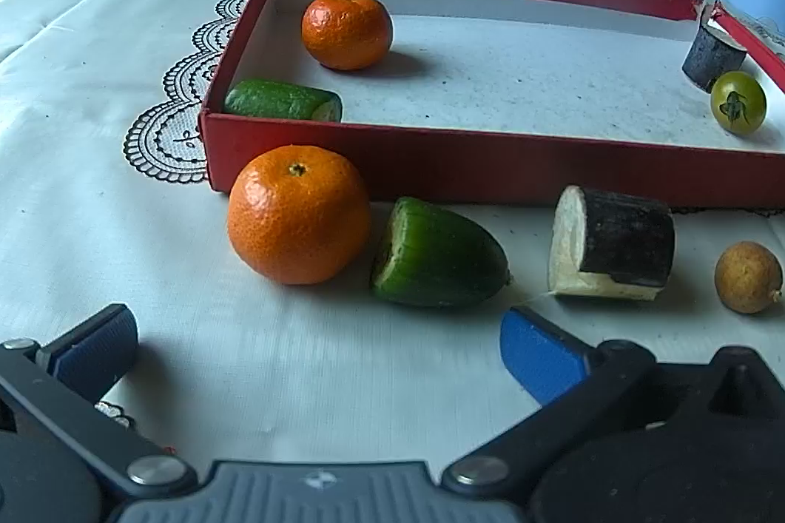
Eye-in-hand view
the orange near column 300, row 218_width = 4 centimeters
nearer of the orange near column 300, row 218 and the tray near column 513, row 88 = The orange
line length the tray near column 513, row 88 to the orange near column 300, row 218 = 16 centimeters
